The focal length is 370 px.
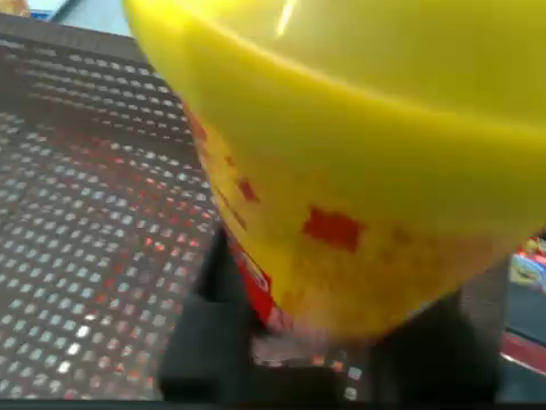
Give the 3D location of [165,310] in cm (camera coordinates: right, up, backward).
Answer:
(-7.0, -6.9, -24.2)

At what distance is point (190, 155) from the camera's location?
0.28 m

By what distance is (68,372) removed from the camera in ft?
0.76

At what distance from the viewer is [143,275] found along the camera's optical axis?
253 millimetres

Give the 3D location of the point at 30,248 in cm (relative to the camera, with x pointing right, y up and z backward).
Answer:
(-17.6, -3.2, -26.8)

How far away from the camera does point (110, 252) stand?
0.26 metres

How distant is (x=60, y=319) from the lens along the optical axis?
0.25 meters

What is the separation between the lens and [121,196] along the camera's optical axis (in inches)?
10.95

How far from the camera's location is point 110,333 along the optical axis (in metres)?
0.24

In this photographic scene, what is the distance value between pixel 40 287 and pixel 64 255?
26 millimetres

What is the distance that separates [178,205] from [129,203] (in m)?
0.04

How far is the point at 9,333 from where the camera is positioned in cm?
24.4

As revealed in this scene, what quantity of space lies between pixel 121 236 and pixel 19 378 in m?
0.11

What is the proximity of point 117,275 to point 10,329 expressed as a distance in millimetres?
78

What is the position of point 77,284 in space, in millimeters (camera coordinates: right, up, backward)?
(-135, -55, -255)

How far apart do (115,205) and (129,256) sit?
4.3 cm

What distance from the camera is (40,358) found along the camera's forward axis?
0.776 ft

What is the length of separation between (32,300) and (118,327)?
67 millimetres
